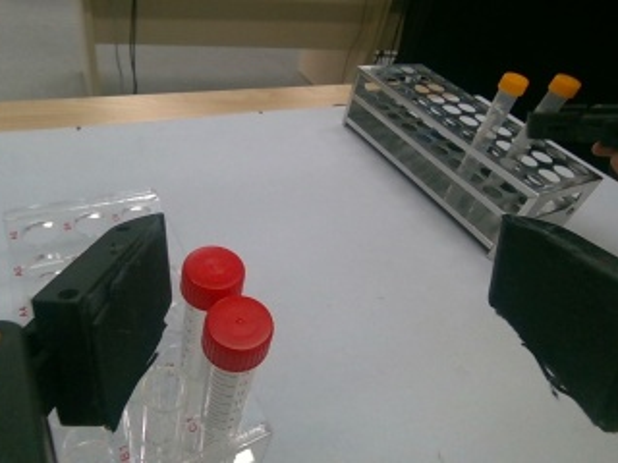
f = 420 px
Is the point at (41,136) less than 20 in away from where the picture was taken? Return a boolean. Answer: true
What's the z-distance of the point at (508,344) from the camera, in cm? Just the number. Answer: 31.0
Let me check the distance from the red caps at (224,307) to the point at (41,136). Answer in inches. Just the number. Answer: 13.8
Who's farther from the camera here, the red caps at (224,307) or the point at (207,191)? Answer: point at (207,191)
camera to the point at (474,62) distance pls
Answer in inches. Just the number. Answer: 51.0
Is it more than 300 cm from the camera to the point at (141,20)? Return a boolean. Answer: false
